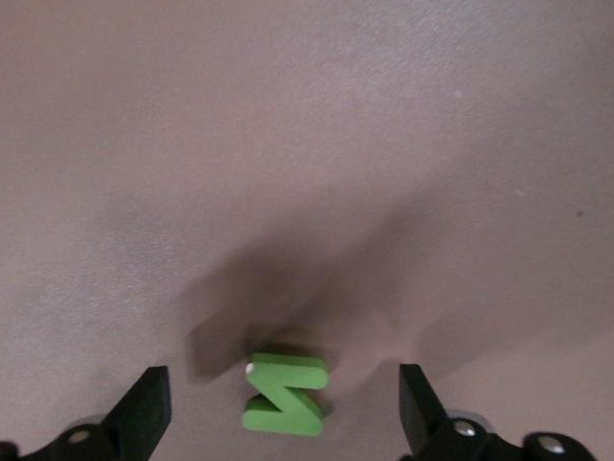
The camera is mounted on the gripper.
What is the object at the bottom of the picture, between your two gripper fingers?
A letter-shaped piece, Z or N
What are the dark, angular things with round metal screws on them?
They are the fingers of my gripper.
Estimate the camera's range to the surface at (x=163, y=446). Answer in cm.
17.0
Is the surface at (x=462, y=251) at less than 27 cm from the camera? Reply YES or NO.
YES
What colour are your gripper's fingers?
My gripper's fingers are black.
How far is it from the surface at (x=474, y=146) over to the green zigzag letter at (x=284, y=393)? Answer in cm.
11.6
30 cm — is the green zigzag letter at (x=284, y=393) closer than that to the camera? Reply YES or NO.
YES
